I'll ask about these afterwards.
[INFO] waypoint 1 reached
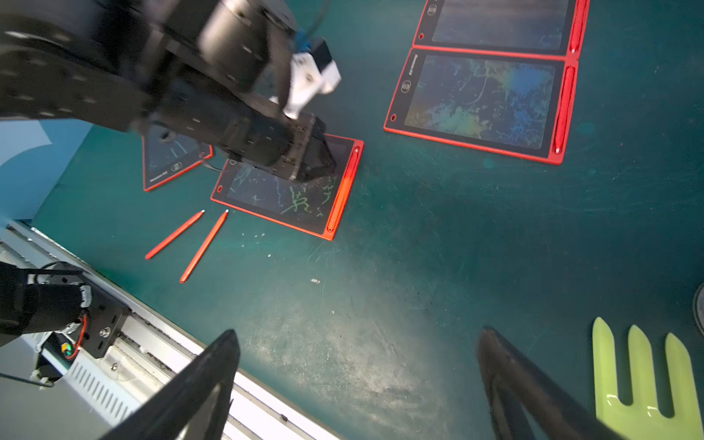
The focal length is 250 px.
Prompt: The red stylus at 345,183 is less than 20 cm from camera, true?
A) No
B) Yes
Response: A

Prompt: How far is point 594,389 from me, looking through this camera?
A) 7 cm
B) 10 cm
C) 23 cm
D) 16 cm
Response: C

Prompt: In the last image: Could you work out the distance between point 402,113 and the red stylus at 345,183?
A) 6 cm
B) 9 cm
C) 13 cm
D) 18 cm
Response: C

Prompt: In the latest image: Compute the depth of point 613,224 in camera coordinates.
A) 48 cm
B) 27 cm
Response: B

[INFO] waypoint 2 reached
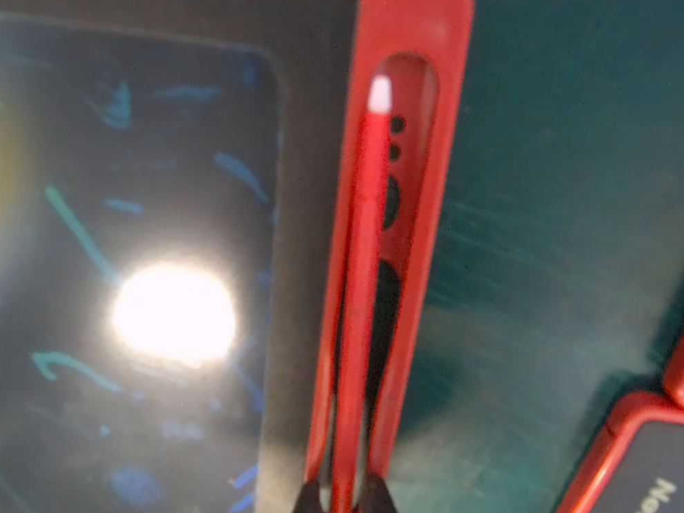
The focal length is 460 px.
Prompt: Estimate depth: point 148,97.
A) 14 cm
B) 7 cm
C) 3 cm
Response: B

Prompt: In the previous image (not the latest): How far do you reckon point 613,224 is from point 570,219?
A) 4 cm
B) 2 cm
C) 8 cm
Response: A

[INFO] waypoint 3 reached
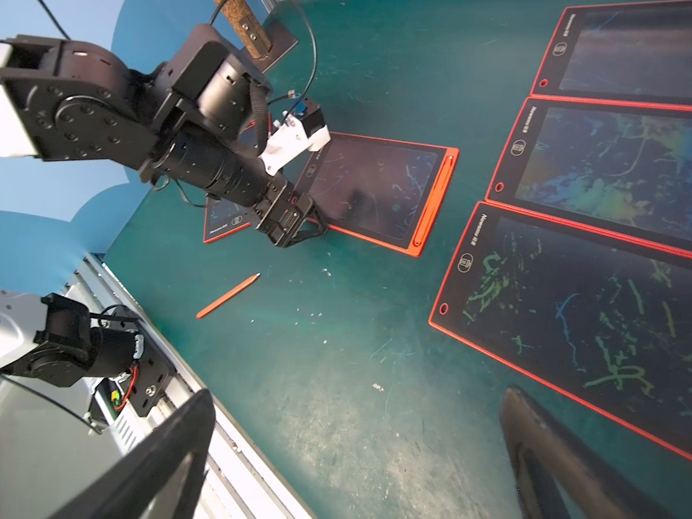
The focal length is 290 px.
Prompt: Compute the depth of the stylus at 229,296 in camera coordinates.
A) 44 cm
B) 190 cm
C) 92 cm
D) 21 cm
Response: A

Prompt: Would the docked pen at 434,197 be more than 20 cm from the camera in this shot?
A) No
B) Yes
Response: B

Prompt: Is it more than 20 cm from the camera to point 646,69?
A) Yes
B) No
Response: A

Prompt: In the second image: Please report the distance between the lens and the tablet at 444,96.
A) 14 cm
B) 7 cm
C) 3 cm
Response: B

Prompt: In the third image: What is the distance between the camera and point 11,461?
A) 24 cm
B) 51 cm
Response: B

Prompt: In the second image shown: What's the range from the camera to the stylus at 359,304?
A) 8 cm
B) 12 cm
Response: A

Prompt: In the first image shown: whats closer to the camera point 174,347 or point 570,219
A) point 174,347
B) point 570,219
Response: B

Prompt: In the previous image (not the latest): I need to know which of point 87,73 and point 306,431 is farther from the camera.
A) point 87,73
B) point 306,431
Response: B

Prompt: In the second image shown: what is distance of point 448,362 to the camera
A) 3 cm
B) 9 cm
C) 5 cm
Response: B

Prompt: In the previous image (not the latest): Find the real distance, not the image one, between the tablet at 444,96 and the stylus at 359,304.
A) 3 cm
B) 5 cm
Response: A

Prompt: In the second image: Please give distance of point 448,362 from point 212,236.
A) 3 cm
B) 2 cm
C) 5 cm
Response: C

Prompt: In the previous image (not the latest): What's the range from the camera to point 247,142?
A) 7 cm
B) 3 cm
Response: A

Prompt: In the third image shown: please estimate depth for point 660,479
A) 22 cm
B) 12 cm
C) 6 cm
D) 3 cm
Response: A

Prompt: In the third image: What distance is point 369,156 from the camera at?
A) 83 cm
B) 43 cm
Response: B

